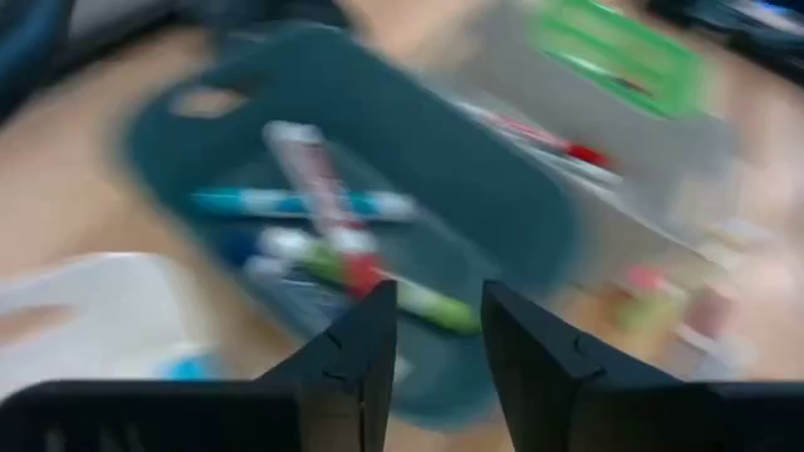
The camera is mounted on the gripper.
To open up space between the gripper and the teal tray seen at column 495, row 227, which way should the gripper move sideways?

left

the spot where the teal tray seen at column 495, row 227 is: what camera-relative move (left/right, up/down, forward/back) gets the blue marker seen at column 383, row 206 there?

2.8 inches to the right, 0.5 inches down and 0.2 inches back

